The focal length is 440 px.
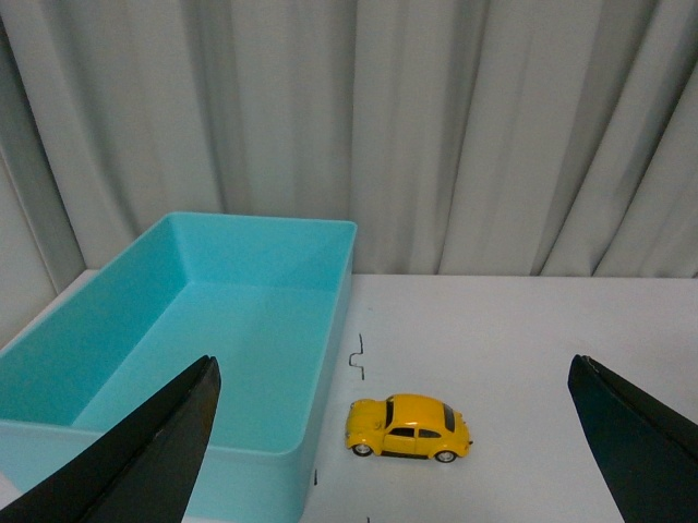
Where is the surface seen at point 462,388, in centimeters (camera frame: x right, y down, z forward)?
(11.6, 12.3, 44.2)

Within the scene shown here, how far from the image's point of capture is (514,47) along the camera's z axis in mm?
440

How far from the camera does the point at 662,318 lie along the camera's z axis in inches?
21.52

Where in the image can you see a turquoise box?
(263, 256)

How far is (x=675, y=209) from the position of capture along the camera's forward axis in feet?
1.800

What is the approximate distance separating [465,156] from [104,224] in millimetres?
476

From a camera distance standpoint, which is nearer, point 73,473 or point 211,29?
point 73,473

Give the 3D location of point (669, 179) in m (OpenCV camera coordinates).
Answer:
(0.386, -0.107, 0.519)

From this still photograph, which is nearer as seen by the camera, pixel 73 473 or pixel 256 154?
pixel 73 473

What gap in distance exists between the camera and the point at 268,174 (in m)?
0.531

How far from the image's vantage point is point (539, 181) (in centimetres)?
52.7

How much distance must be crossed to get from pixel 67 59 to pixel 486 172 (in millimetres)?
484

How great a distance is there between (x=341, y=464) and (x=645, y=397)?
322 mm

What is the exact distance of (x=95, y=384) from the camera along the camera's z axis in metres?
0.424

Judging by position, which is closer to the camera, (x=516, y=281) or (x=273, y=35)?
(x=273, y=35)

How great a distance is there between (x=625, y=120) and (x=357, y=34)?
315 mm

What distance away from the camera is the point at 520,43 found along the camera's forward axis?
437 millimetres

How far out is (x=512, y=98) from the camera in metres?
0.469

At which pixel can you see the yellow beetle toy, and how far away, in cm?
(409, 428), 35.3 cm
